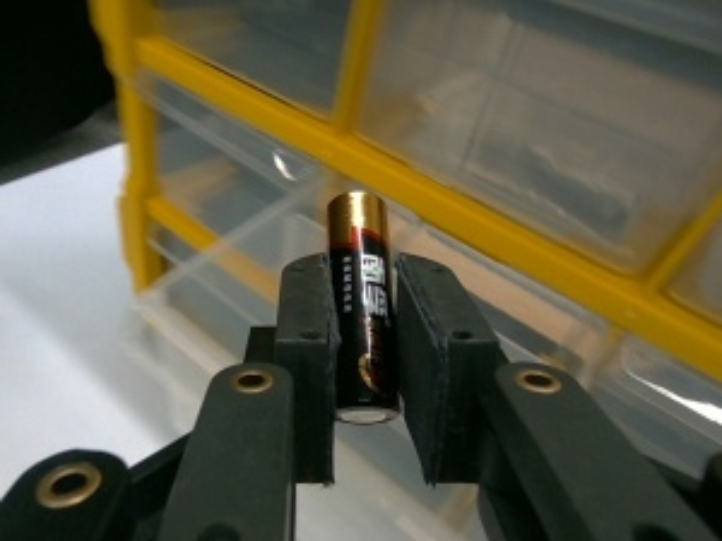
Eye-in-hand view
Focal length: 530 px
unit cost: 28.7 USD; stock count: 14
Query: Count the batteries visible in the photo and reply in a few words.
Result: One battery
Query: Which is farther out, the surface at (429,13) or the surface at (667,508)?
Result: surface at (429,13)
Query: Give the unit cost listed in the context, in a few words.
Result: 28.7 USD
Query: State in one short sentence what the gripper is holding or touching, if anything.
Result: The gripper is holding a black and gold battery between its jaws.
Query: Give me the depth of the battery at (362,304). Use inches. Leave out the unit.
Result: 4.0
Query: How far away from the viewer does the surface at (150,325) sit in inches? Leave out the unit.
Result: 15.2
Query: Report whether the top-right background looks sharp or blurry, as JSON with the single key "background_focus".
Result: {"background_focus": "blurry"}
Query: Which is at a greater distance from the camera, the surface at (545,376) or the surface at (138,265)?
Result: surface at (138,265)
